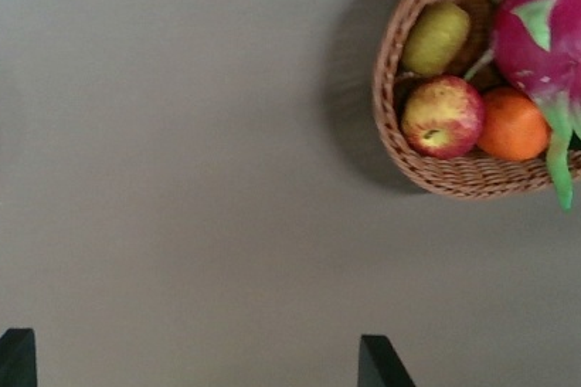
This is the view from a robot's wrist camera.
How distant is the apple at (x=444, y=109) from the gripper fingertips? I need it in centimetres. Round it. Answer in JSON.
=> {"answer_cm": 39}
